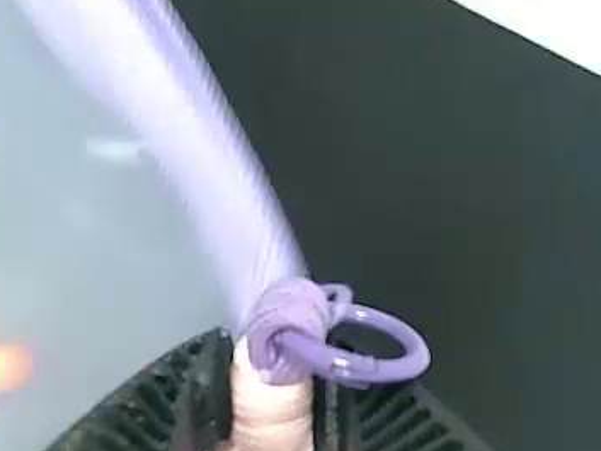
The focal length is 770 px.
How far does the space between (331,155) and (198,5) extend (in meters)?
0.09

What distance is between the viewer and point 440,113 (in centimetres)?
38.6

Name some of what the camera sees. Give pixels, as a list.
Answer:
- purple zipper strip [137,57]

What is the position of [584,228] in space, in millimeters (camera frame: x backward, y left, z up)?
(-420, -156, -2)

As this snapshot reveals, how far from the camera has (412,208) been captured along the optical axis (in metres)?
0.37

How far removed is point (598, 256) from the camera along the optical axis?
1.386ft

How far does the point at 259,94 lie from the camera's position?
34.2 cm

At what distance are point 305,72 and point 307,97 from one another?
1.2 cm

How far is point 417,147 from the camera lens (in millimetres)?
377

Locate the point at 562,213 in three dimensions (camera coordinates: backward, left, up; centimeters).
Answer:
(-41.5, -14.2, 0.6)

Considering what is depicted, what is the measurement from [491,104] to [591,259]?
0.337 ft

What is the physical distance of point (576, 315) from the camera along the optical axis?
0.41 metres

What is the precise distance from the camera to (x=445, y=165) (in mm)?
383

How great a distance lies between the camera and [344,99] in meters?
0.36
